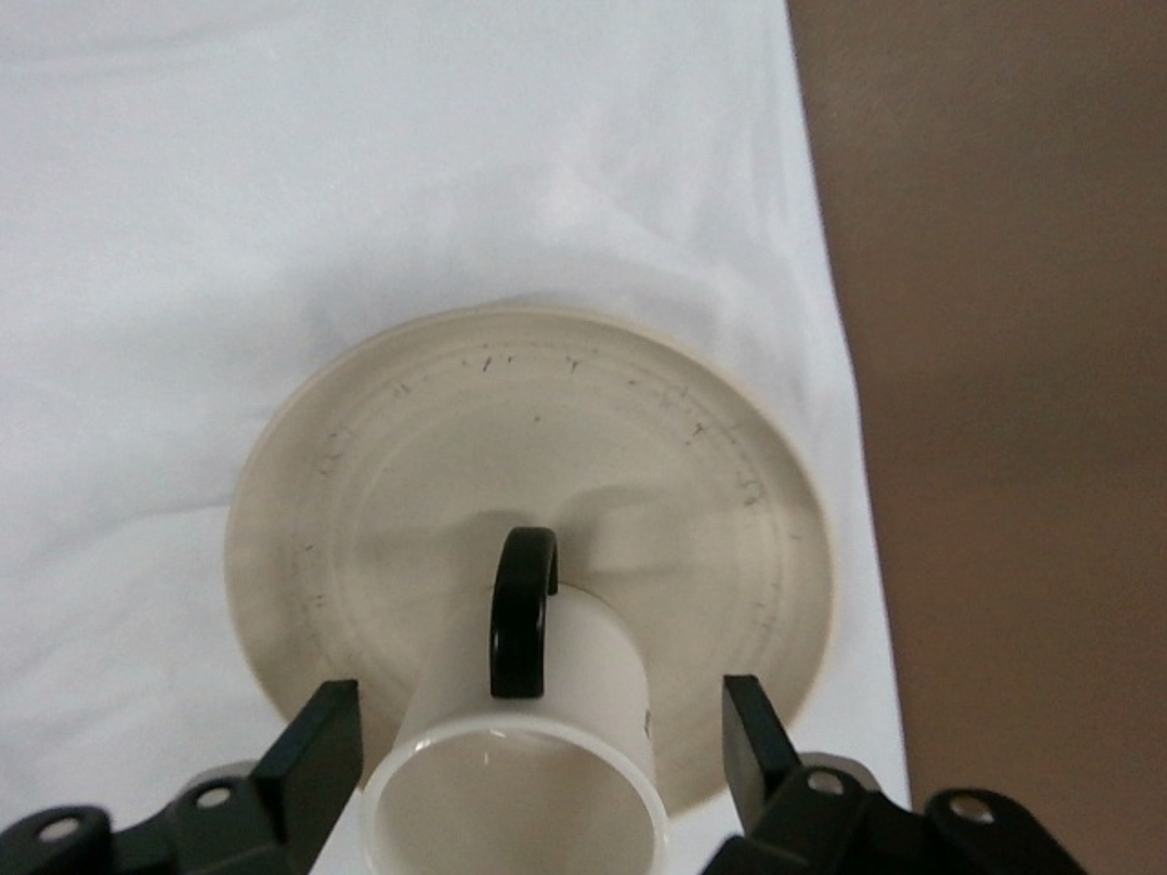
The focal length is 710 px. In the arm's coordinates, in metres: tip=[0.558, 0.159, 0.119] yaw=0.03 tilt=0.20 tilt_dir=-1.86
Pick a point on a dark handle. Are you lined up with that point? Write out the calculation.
Dark handle: pixel (529, 564)
Where the gripper would land: (575, 505)
Gap right in the image ≈ -0.011 m
Gap up in the image ≈ 0.000 m
Image right, in the arm's axes = (cos(yaw), sin(yaw)) = (cos(0.03), sin(0.03)) = (1.000, 0.030)
Image up, in the arm's axes = (-sin(yaw), cos(yaw)) = (-0.030, 1.000)
Move = gap right · image right + gap up · image up = -0.011 · (1.000, 0.030) + 0.000 · (-0.030, 1.000) = (-0.011, 0.000) m
Target = tip + move = (0.558, 0.159) + (-0.011, 0.000) = (0.547, 0.159) m
Distance to move = √((-0.011)² + 0.000²) = 0.011 m
Lined up (within 0.02 m)? 0.011 < 0.02, so yes
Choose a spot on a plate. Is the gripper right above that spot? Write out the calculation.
Plate: pixel (464, 427)
Where the gripper would land: (575, 505)
Gap right in the image ≈ -0.041 m
Gap up in the image ≈ 0.032 m
Image right, in the arm's axes = (cos(yaw), sin(yaw)) = (cos(0.03), sin(0.03)) = (1.000, 0.030)
Image up, in the arm's axes = (-sin(yaw), cos(yaw)) = (-0.030, 1.000)
Move = gap right · image right + gap up · image up = -0.041 · (1.000, 0.030) + 0.032 · (-0.030, 1.000) = (-0.042, 0.031) m
Target = tip + move = (0.558, 0.159) + (-0.042, 0.031) = (0.516, 0.190) m
Distance to move = √((-0.042)² + 0.031²) = 0.052 m
Lined up (within 0.02 m)? 0.052 ≥ 0.02, so no
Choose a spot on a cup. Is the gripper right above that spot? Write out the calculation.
Cup: pixel (516, 770)
Where the gripper would land: (575, 505)
Gap right in the image ≈ -0.024 m
Gap up in the image ≈ -0.114 m
Image right, in the arm's axes = (cos(yaw), sin(yaw)) = (cos(0.03), sin(0.03)) = (1.000, 0.030)
Image up, in the arm's axes = (-sin(yaw), cos(yaw)) = (-0.030, 1.000)
Move = gap right · image right + gap up · image up = -0.024 · (1.000, 0.030) + (-0.114) · (-0.030, 1.000) = (-0.021, -0.115) m
Target = tip + move = (0.558, 0.159) + (-0.021, -0.115) = (0.537, 0.044) m
Distance to move = √((-0.021)² + (-0.115)²) = 0.117 m
Lined up (within 0.02 m)? 0.117 ≥ 0.02, so no
